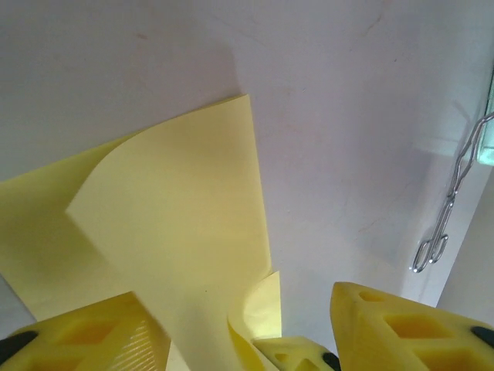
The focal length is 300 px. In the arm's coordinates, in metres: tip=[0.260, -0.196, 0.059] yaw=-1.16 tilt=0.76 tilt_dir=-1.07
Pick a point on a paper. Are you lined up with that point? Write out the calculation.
Paper: at (170, 208)
Where the gripper would land if lowered vertically: (177, 242)
Offset right in the picture ≈ -0.001 m
Offset up in the picture ≈ 0.016 m
Picture right, in the arm's axes = (cos(yaw), sin(yaw)) = (cos(-1.16), sin(-1.16)) = (0.399, -0.917)
Picture up, in the arm's axes = (-sin(yaw), cos(yaw)) = (0.917, 0.399)
Move = offset right × picture right + offset up × picture up = -0.001 × (0.399, -0.917) + 0.016 × (0.917, 0.399) = (0.014, 0.007) m
New position = tip + move = (0.260, -0.196) + (0.014, 0.007) = (0.274, -0.189) m
Distance to move = √(0.014² + 0.007²) = 0.016 m
Lined up (within 0.02 m)? 0.016 < 0.02, so yes
